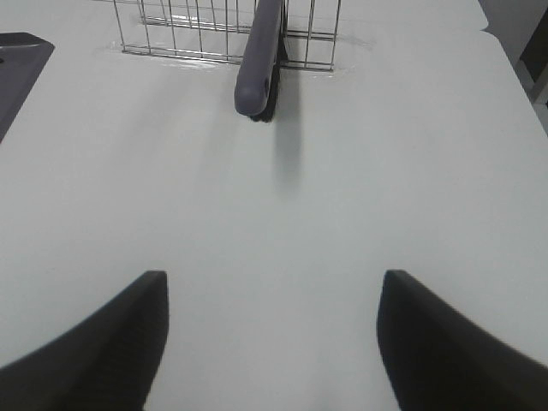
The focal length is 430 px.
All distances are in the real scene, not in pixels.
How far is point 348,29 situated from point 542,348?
51.0 centimetres

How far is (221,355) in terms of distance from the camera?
1.113ft

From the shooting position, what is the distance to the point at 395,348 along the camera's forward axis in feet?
0.355

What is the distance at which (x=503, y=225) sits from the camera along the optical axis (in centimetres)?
43.5

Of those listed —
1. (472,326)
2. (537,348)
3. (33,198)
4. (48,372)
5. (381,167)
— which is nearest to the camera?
(48,372)

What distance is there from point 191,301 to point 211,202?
110 mm

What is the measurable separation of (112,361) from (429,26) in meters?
0.732

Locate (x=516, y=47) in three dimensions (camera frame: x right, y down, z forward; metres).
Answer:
(0.704, -0.416, 1.257)

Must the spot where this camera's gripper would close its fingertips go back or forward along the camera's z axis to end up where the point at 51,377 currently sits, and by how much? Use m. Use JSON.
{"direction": "back", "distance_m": 0.052}

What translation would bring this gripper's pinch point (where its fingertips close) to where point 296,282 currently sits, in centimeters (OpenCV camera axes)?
(2.0, 5.1, 26.2)

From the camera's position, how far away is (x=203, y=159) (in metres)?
0.479

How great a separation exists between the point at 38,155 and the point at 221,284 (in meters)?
0.260

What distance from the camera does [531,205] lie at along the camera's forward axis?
45.4 centimetres

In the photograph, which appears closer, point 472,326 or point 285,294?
point 472,326

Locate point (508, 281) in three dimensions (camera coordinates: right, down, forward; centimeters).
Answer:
(21.3, 8.2, 39.3)

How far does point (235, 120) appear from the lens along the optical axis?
0.524 meters

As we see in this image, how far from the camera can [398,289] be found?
0.106 meters

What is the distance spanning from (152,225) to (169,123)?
0.496 feet

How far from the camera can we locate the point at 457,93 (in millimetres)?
577

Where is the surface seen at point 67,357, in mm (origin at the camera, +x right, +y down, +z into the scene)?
(-36, 29, 74)

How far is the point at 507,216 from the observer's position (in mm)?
443

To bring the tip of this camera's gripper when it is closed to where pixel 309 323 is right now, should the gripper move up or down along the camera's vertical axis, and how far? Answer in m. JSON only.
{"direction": "down", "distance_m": 0.080}

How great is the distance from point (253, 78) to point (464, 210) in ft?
0.849

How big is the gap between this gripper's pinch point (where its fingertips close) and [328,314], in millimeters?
260

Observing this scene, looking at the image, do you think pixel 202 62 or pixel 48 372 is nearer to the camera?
pixel 48 372

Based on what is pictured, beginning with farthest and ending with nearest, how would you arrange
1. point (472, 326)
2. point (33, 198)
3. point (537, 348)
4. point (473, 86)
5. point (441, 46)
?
point (441, 46), point (473, 86), point (33, 198), point (537, 348), point (472, 326)
